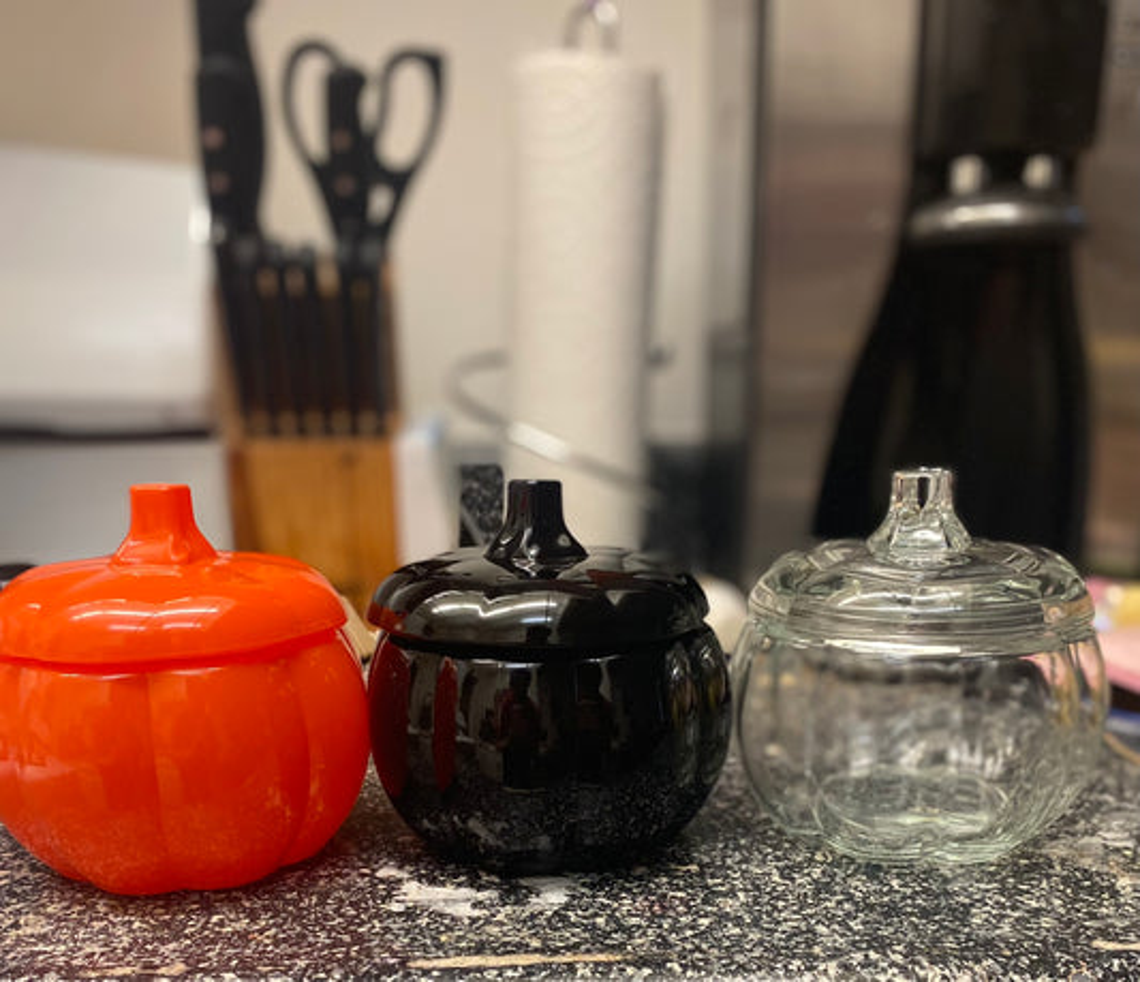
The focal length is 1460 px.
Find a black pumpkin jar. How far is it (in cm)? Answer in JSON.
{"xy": [544, 696], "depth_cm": 47.2}
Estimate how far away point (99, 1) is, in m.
0.976
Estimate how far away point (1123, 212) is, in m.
0.863
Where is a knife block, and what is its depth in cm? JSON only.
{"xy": [315, 480], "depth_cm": 78.7}
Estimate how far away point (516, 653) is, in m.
0.473
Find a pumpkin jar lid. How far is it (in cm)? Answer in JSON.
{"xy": [540, 589], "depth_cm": 47.5}
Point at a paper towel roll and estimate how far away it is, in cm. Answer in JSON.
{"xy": [582, 277], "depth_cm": 78.9}
